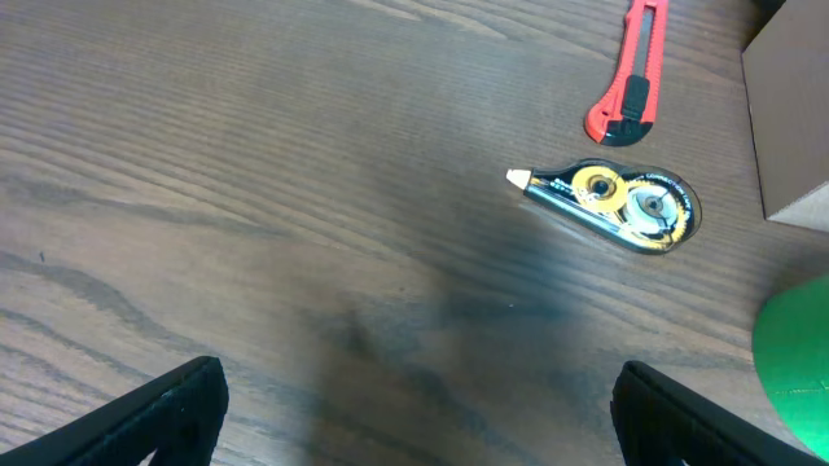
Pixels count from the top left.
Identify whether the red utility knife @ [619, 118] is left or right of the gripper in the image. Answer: right
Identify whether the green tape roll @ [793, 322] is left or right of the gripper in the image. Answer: right
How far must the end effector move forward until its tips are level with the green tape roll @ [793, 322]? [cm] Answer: about 8.5 cm
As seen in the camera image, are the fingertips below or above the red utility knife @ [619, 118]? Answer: below
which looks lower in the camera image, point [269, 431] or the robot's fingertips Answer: point [269, 431]
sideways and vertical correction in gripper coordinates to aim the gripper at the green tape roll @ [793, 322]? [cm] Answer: 17.4 cm to the right, then 5.0 cm down
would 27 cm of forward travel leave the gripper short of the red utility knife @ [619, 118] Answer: nope
